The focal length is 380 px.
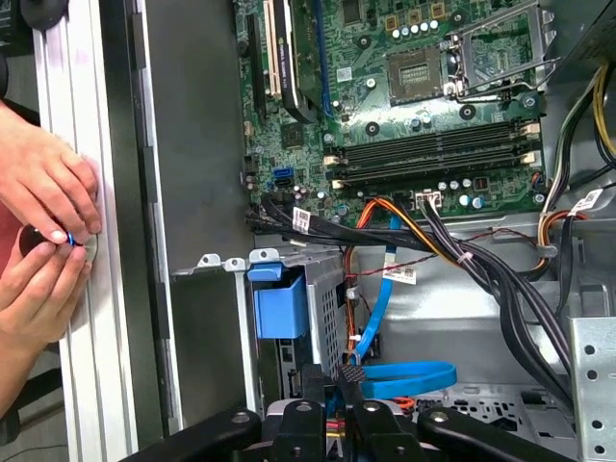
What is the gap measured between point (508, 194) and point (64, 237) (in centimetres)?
42.7

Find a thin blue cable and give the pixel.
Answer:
(410, 377)

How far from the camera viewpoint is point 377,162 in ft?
1.038

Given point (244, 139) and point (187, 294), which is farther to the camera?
point (244, 139)

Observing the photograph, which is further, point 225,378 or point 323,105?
point 323,105

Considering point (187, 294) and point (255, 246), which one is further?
point (255, 246)

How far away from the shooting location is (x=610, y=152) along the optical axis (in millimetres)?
246

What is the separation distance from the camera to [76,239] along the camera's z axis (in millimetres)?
419

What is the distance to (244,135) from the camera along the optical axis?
1.182ft

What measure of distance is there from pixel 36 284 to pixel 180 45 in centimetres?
29.7

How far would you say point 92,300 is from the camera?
455 mm

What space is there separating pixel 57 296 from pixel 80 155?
16.8cm

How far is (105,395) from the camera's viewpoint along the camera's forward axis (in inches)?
17.74

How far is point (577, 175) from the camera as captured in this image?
28.2 centimetres

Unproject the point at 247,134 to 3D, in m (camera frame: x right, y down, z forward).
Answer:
(-0.054, -0.094, 0.356)

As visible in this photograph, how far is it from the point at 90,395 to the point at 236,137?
0.362 meters

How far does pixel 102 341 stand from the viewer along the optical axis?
0.451m

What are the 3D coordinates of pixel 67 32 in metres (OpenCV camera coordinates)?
(-0.289, -0.247, 0.459)
